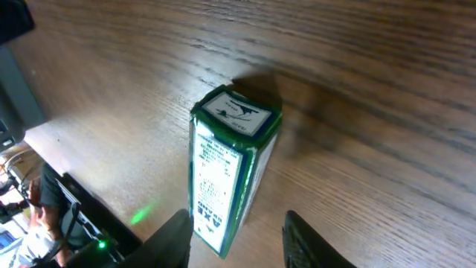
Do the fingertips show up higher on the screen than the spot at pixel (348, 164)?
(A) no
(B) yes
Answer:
(A) no
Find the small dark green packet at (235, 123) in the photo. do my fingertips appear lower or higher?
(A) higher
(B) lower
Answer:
(B) lower
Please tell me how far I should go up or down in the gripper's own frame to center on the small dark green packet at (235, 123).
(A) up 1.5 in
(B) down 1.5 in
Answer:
(A) up 1.5 in
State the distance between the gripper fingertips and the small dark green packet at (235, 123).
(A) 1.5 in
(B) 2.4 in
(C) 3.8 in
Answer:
(A) 1.5 in
